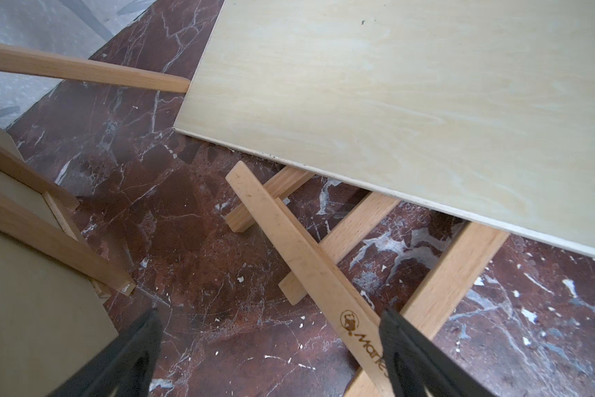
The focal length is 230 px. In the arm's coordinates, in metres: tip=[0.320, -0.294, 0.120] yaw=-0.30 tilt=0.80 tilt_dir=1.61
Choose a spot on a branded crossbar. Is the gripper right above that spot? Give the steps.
Branded crossbar: pixel (301, 259)
Going straight down, the gripper lands at: (313, 288)
Gap right in the picture ≈ 0.000 m
Gap up in the picture ≈ 0.022 m
Picture right, in the arm's axes = (cos(yaw), sin(yaw)) = (cos(-0.30), sin(-0.30)) = (0.955, -0.296)
Picture up, in the arm's axes = (-sin(yaw), cos(yaw)) = (0.296, 0.955)
Move = gap right · picture right + gap up · picture up = 0.000 · (0.955, -0.296) + 0.022 · (0.296, 0.955) = (0.007, 0.021) m
Goal = tip + move = (0.320, -0.294) + (0.007, 0.021) = (0.327, -0.273) m
Distance to move = √(0.007² + 0.021²) = 0.022 m
Lined up (within 0.02 m)? 0.022 ≥ 0.02, so no
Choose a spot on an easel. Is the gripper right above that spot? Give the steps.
Easel: pixel (456, 270)
Going straight down, the gripper lands at: (313, 288)
Gap right in the picture ≈ 0.095 m
Gap up in the picture ≈ 0.017 m
Picture right, in the arm's axes = (cos(yaw), sin(yaw)) = (cos(-0.30), sin(-0.30)) = (0.955, -0.296)
Picture up, in the arm's axes = (-sin(yaw), cos(yaw)) = (0.296, 0.955)
Move = gap right · picture right + gap up · picture up = 0.095 · (0.955, -0.296) + 0.017 · (0.296, 0.955) = (0.096, -0.012) m
Goal = tip + move = (0.320, -0.294) + (0.096, -0.012) = (0.416, -0.306) m
Distance to move = √(0.096² + (-0.012)²) = 0.097 m
Lined up (within 0.02 m)? 0.097 ≥ 0.02, so no
